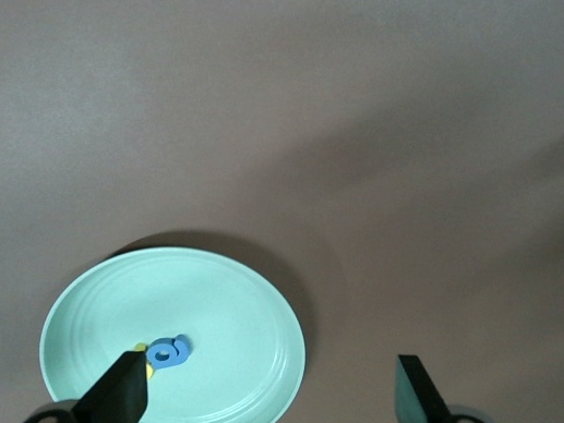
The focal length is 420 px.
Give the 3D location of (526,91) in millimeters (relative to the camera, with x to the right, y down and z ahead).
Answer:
(184, -91, 309)

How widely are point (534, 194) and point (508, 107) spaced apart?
7.8cm

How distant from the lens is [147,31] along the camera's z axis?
0.28 m

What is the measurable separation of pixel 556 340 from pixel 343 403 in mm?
213

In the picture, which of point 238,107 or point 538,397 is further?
point 538,397

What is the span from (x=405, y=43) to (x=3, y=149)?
28.5 cm

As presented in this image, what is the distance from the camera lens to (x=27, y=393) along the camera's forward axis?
356mm

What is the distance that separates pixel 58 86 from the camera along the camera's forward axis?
283mm

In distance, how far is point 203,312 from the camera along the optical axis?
0.34 meters

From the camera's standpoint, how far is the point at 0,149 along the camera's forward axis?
0.29 metres

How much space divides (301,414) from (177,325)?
0.15m

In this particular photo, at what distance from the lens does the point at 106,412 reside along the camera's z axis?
0.12m

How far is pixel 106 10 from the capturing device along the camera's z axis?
0.887 ft

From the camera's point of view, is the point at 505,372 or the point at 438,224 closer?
the point at 438,224

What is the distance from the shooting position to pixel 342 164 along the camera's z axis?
31.5cm

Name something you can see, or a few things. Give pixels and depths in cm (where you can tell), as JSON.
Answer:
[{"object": "yellow letter", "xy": [141, 348]}, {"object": "rounded blue letter", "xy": [170, 352], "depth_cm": 34.1}]

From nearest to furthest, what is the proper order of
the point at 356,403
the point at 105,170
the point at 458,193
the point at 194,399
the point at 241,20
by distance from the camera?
the point at 241,20, the point at 105,170, the point at 458,193, the point at 194,399, the point at 356,403

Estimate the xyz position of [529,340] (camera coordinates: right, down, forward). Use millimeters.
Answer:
(233, 122, 385)
